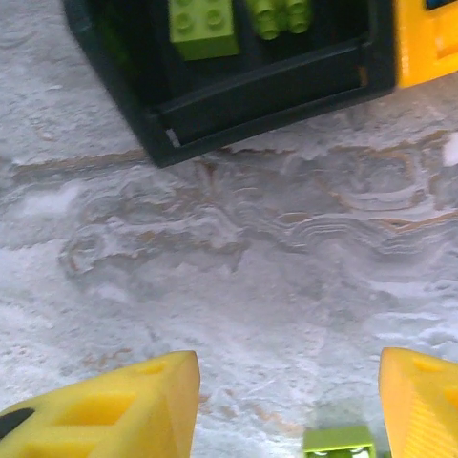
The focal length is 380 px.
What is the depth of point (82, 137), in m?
0.215
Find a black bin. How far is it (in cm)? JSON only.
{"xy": [258, 91], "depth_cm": 16.4}
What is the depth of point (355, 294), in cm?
19.2
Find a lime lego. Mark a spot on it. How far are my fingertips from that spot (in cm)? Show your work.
Where the fingertips would meet: pixel (286, 370), depth ≈ 9.3 cm
Lime lego: pixel (340, 442), depth ≈ 16.8 cm
Ahead = object depth - fingertip depth = 16.8 - 9.3 = 7.5 cm
Right of the fingertips ≈ 2.5 cm
Down from the fingertips ≈ 6.1 cm
Distance = √(ahead² + right² + down²) = √(7.5² + 2.5² + 6.1²) = 10.0 cm
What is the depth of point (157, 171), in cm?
20.8
